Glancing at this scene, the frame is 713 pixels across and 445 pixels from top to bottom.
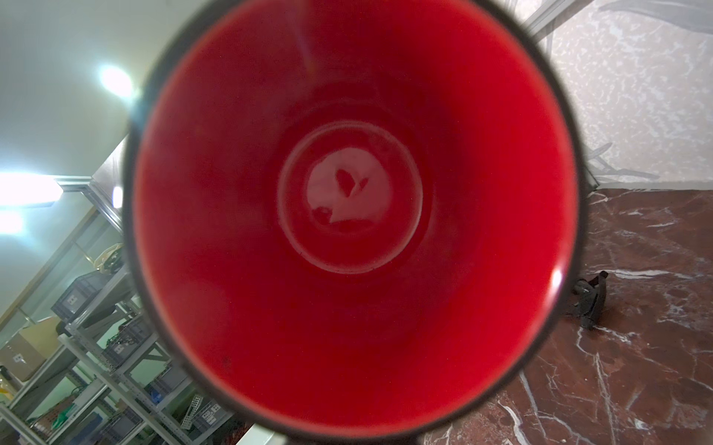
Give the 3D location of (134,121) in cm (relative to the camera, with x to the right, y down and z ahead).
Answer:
(-4.2, -1.9, 5.0)

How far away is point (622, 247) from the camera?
449 millimetres

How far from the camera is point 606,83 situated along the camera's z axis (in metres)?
0.475

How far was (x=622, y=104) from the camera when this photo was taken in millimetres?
475

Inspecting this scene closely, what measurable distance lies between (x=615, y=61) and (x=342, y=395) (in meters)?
0.677

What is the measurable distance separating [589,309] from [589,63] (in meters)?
0.426

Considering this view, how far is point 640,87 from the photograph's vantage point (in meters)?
0.435

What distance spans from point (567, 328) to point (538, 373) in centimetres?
8.8

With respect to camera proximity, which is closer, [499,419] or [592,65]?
[499,419]

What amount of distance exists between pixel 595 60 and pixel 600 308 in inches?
16.42

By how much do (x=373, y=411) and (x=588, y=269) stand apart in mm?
602

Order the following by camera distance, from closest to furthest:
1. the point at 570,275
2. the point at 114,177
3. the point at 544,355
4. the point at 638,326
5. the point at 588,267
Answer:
the point at 570,275, the point at 638,326, the point at 544,355, the point at 588,267, the point at 114,177

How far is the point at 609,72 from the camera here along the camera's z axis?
0.458m

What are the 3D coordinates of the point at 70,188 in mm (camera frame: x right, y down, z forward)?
(-750, -92, 679)

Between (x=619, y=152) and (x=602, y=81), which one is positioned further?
(x=619, y=152)

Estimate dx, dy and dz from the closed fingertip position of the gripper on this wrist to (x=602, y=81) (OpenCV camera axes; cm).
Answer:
(48.7, -30.6, 38.3)

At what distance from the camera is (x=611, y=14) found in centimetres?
40.2

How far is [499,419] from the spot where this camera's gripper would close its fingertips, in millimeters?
440

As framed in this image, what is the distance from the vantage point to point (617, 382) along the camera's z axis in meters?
0.319

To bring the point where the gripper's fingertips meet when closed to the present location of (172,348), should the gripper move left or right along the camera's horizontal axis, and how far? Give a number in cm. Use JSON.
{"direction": "left", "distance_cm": 3.5}

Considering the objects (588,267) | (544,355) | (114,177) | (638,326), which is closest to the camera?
(638,326)

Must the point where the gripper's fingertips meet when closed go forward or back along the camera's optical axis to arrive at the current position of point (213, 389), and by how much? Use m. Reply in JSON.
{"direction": "back", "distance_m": 0.042}

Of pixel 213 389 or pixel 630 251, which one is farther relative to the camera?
pixel 630 251

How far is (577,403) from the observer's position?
0.332 m

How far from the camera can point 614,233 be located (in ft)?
1.581

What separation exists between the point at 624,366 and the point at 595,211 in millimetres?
362

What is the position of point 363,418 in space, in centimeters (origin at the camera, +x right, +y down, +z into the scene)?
(0.4, 4.1, 5.7)
